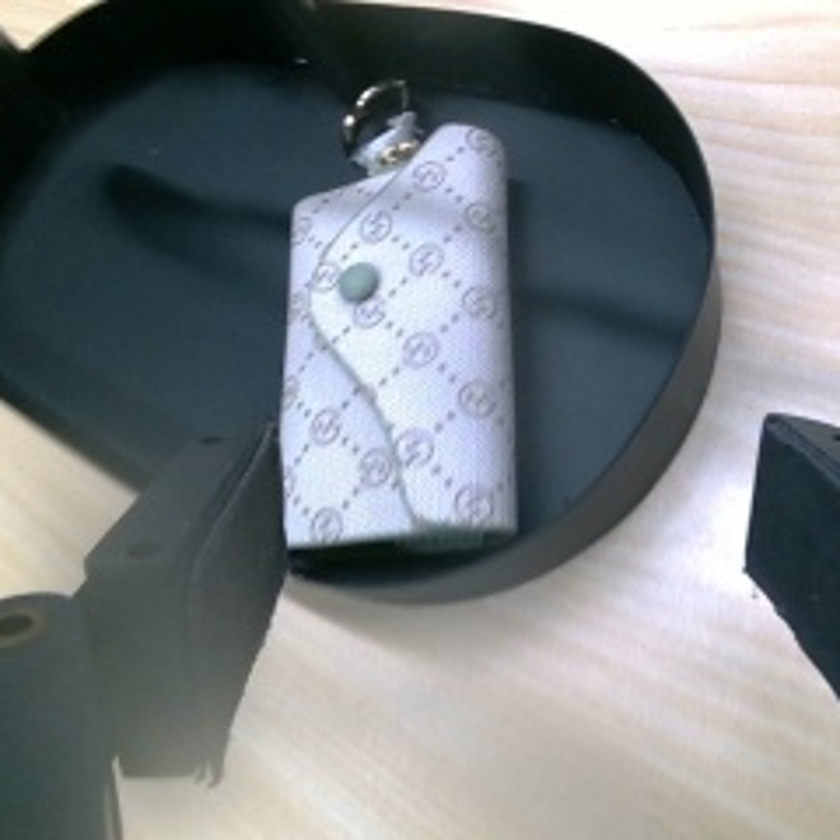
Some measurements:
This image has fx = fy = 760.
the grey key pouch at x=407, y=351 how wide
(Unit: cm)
5.9cm

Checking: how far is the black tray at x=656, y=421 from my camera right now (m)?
0.156m

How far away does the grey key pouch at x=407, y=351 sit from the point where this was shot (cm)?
18.4cm

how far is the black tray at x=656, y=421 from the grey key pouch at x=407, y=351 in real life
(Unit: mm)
62mm

